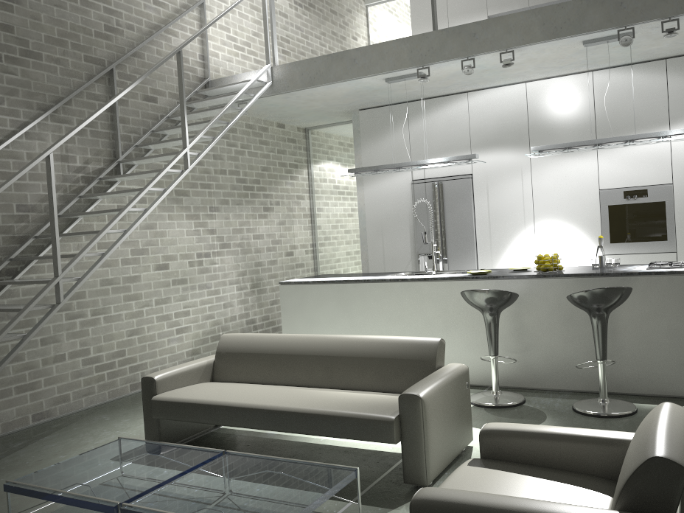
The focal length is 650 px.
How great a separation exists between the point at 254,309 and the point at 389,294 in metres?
2.57

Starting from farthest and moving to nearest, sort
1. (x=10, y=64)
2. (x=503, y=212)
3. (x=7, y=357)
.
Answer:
(x=503, y=212)
(x=10, y=64)
(x=7, y=357)

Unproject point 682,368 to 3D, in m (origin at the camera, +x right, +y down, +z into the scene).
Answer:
(2.60, 0.86, 5.01)

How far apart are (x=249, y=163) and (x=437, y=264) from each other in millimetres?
2661

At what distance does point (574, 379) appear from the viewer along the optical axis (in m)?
5.40

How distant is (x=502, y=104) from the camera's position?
743 centimetres

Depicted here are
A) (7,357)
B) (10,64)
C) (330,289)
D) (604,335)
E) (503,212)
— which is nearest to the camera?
(7,357)

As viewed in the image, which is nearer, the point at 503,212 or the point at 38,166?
the point at 38,166

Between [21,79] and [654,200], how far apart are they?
612 centimetres

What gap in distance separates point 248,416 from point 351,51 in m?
4.09

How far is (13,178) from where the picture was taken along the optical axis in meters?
4.35

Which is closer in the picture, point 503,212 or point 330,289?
point 330,289

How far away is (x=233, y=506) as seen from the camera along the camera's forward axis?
9.43 ft

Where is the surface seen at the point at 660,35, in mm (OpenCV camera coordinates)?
(2814, -1960, 5782)

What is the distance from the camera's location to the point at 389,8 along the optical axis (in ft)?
36.8

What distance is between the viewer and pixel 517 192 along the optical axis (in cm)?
741

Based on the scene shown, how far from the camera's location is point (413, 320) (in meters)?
6.05

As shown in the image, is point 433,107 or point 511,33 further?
point 433,107

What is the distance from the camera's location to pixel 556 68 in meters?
6.77

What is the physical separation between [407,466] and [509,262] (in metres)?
4.35

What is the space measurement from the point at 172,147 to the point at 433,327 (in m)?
3.39

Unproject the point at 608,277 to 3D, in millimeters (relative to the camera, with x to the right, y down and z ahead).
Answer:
(2123, 167, 5228)

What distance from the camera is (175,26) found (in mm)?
7120
